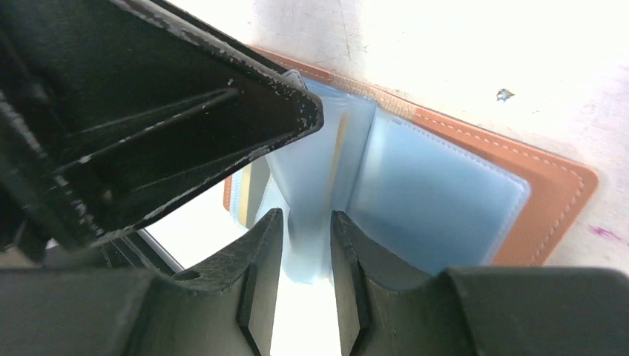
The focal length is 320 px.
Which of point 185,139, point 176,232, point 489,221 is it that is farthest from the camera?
point 176,232

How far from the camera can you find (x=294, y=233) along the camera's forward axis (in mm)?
156

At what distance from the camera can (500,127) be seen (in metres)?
0.11

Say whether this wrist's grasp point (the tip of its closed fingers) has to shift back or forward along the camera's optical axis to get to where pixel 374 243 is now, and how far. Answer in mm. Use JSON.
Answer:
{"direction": "back", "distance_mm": 49}

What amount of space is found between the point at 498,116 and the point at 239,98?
3.43 inches

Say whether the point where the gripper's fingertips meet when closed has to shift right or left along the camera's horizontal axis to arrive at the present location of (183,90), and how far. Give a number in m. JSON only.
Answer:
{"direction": "left", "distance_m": 0.033}

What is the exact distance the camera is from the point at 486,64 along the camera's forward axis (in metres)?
0.11

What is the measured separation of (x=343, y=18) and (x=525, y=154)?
0.09m

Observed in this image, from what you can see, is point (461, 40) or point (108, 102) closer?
point (108, 102)

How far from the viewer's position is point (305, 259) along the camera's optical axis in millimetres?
163

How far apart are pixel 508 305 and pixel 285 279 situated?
183 millimetres

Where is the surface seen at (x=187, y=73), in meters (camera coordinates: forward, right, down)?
(0.089, -0.035, -0.029)

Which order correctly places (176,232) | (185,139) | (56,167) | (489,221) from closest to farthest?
(56,167) < (185,139) < (489,221) < (176,232)

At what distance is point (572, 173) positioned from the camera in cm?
10.2

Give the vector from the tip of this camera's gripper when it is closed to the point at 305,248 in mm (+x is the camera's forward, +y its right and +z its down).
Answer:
(10, 0, 17)

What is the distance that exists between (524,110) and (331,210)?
84 mm

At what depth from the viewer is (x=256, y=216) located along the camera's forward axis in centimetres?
20.0

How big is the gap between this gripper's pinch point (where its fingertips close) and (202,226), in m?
0.13

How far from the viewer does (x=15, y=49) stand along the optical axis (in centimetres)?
7.0

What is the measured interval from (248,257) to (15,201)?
55mm

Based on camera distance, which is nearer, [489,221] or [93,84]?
[93,84]

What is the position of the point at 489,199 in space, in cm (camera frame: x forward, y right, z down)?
(11.7, 6.5, 0.8)

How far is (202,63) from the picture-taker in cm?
8.9

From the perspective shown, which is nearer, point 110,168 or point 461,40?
point 110,168

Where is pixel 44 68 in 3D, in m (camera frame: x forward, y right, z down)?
(0.074, -0.062, -0.025)

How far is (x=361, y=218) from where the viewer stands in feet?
0.48

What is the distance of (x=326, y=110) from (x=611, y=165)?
0.10 metres
